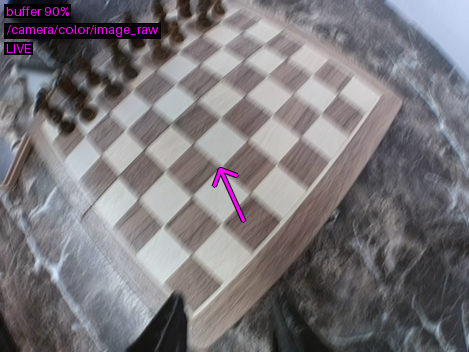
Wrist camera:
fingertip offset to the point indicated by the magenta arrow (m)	0.007 to the left, then 0.010 up, then 0.112 forward
